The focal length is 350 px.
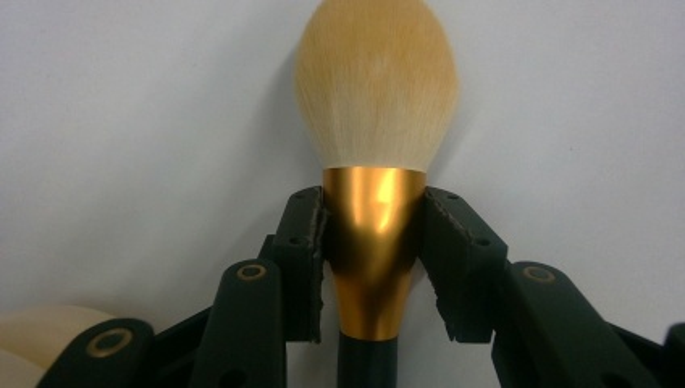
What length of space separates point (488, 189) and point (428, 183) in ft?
0.064

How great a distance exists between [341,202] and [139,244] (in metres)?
0.088

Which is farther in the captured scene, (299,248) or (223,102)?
(223,102)

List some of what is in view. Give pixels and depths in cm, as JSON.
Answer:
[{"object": "black handle", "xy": [367, 366], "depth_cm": 8.9}]

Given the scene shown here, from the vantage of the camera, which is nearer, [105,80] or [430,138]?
[430,138]

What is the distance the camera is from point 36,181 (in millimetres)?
137

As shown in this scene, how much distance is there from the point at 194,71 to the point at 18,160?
80 millimetres

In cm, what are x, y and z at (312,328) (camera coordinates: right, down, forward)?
(-0.7, 2.9, 7.7)

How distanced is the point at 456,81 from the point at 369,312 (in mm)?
62

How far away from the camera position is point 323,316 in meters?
0.105

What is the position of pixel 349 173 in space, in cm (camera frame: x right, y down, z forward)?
(0.2, -0.5, 8.4)

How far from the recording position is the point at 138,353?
5.3cm

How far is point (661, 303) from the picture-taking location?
0.107 m

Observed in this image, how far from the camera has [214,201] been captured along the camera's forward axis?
12.7 cm

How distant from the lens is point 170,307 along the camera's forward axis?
0.126m

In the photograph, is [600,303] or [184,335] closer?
[184,335]

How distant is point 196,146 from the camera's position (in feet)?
0.427

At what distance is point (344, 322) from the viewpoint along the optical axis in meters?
0.092
